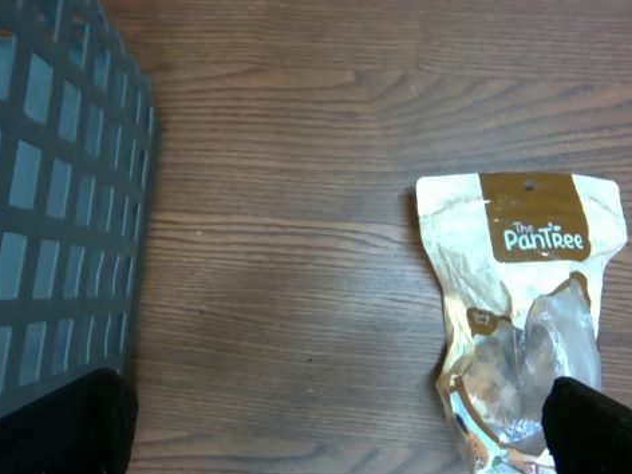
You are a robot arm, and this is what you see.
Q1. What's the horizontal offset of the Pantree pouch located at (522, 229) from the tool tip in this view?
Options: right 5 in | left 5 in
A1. right 5 in

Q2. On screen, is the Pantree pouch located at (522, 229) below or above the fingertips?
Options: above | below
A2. above

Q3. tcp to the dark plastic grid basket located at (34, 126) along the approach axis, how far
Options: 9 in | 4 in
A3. 4 in

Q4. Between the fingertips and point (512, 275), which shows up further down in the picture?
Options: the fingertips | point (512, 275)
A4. the fingertips

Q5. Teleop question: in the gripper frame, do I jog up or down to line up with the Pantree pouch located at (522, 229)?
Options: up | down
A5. down

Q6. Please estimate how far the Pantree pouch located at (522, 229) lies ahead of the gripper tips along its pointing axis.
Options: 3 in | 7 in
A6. 7 in

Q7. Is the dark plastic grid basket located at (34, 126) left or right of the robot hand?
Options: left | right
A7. left

